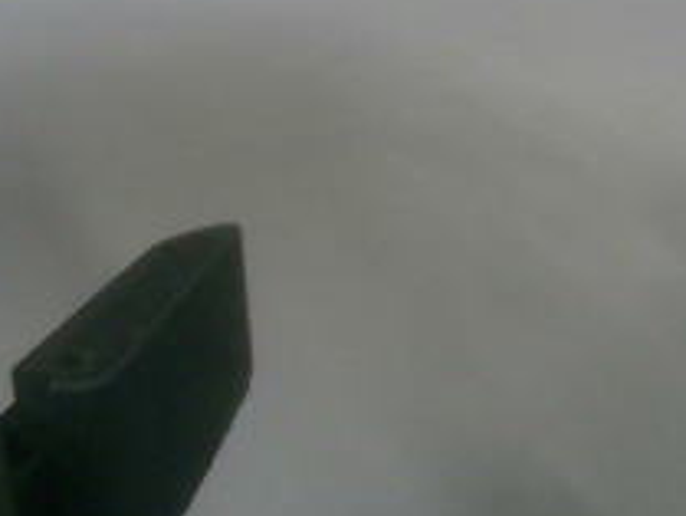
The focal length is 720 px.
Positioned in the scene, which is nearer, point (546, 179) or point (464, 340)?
point (464, 340)

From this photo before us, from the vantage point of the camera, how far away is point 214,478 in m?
0.164

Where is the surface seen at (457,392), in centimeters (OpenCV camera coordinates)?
(2.7, 3.2, 16.8)

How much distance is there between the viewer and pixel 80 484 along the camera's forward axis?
0.070 meters

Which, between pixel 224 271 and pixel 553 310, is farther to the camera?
pixel 553 310

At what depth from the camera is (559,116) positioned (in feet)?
0.768

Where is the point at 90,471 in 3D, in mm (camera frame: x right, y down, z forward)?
(-22, 19, 69)

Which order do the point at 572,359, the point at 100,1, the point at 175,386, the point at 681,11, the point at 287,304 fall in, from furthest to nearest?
the point at 100,1, the point at 681,11, the point at 287,304, the point at 572,359, the point at 175,386

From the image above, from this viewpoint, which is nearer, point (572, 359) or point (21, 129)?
point (572, 359)

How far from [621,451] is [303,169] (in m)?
0.132

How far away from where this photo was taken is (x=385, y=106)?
0.253 m

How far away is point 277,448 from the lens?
167 millimetres

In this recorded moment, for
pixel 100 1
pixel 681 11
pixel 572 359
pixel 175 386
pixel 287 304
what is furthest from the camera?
pixel 100 1

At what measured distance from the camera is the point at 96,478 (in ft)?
0.228

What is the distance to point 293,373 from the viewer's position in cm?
18.0

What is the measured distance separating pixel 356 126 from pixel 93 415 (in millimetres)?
191

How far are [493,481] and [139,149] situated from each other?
168 mm

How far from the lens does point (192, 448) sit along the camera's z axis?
0.280 ft

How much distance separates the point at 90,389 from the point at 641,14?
10.76 inches

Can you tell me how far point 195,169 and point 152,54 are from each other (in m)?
0.084

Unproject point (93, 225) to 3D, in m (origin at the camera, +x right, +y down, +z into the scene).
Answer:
(-0.075, -0.011, 0.232)

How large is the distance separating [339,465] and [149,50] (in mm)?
208

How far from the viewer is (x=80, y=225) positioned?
0.233m
